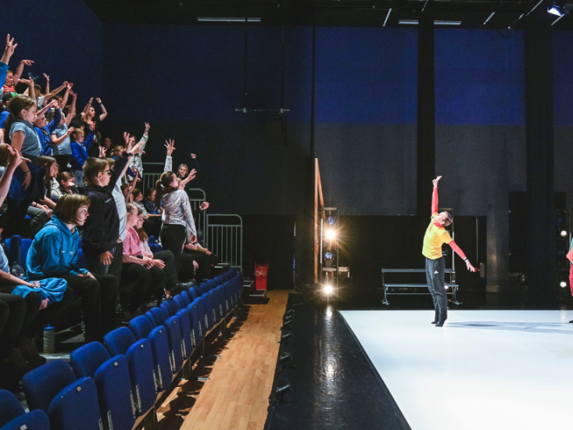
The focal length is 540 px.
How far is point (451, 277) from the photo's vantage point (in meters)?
9.67

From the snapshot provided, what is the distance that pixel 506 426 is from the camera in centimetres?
271

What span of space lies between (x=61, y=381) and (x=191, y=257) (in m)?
4.96

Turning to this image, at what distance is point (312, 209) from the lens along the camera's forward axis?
796 centimetres

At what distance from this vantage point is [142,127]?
10.9 metres

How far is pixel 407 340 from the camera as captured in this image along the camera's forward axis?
5.24m

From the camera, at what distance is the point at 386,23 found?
36.7 ft

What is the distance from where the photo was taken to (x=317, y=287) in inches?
318

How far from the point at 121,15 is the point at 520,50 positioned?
26.7 ft

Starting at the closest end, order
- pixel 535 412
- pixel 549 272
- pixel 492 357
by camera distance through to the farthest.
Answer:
pixel 535 412 < pixel 492 357 < pixel 549 272

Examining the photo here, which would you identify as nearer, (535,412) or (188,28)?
(535,412)

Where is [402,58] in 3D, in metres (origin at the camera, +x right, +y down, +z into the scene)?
(2.45, -3.29, 11.32)

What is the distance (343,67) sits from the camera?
37.2 ft

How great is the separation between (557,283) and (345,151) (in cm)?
487

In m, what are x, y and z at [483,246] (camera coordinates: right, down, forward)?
(4.08, 0.66, 11.09)

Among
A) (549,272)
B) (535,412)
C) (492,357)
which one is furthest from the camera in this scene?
(549,272)

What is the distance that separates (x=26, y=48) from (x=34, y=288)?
544 centimetres

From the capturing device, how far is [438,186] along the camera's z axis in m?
11.0

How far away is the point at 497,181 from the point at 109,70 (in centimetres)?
821

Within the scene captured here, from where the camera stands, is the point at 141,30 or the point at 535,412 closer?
the point at 535,412

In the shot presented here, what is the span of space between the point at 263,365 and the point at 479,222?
804cm

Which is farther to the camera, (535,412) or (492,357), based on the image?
(492,357)

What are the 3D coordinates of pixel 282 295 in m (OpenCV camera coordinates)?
(-0.06, 1.48, 9.97)
